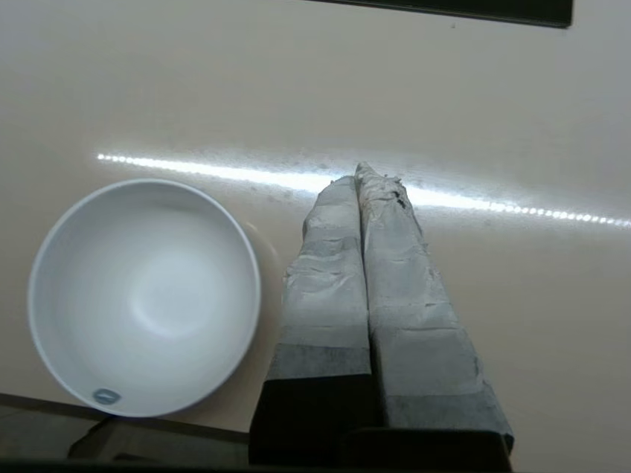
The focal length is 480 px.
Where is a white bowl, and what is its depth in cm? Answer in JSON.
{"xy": [143, 280], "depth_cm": 28.5}
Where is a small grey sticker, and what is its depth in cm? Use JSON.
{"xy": [106, 397], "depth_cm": 23.4}
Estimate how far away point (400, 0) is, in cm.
31.5
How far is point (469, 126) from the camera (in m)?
0.30
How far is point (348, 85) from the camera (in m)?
0.31
